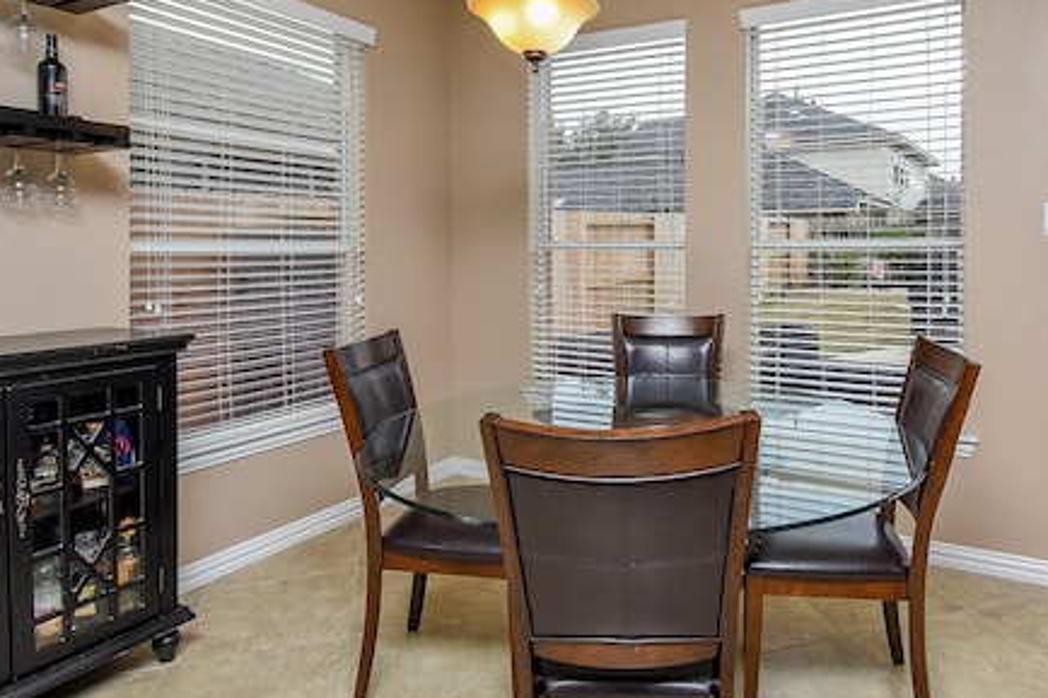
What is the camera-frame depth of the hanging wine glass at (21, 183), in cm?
228.7
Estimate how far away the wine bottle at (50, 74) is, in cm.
223.8
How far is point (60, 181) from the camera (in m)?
2.39
